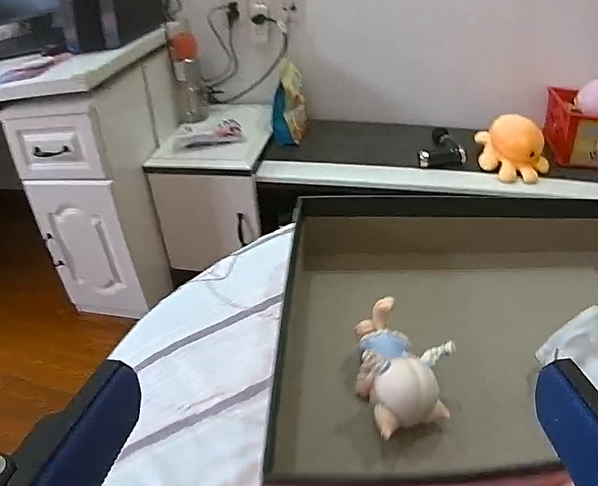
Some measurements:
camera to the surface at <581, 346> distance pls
24.5 cm
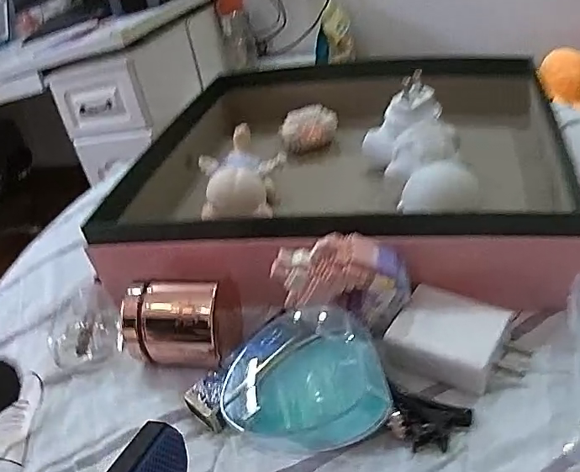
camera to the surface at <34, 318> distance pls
32.6 cm
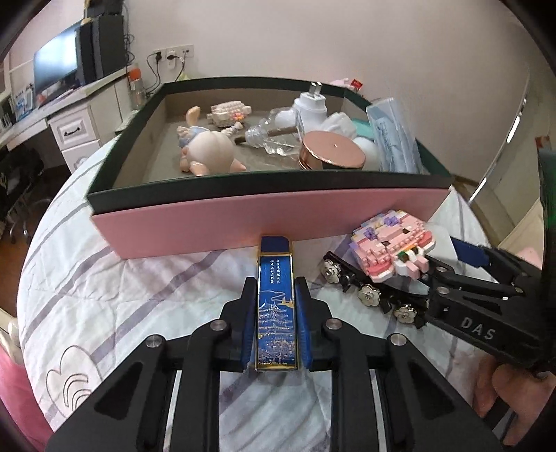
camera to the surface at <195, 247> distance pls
12.9 cm
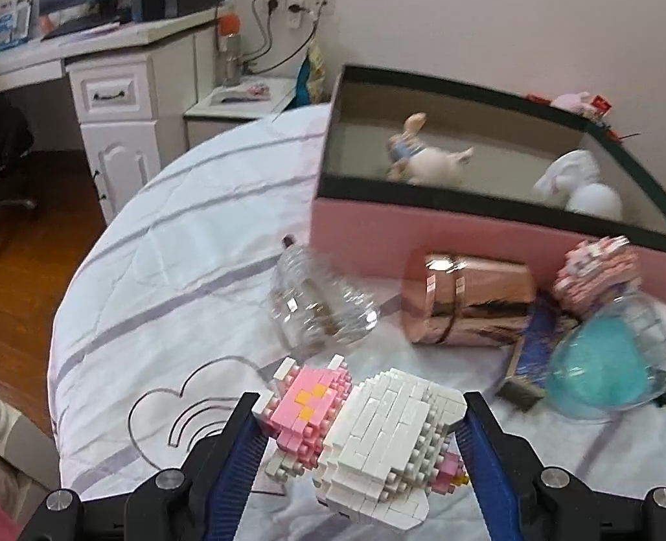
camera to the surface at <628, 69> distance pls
105.6 cm
